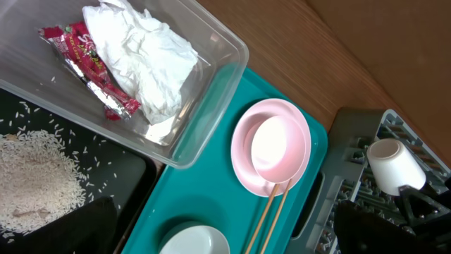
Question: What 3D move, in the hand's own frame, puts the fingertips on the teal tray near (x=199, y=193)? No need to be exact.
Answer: Left: 46 mm, down: 205 mm, forward: 235 mm

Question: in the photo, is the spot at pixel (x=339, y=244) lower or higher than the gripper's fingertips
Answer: Lower

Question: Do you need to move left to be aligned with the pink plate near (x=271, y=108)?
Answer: No

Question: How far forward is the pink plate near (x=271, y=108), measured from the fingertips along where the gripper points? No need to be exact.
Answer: About 336 mm

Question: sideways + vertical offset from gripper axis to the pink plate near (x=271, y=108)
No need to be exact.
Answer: Right: 85 mm, down: 86 mm

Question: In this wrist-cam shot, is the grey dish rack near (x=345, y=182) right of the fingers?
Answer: Yes

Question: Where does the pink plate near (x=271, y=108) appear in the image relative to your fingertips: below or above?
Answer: Above

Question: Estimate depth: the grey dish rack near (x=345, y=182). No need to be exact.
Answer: About 451 mm

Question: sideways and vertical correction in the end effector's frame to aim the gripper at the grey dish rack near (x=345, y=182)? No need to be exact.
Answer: Right: 236 mm, down: 224 mm

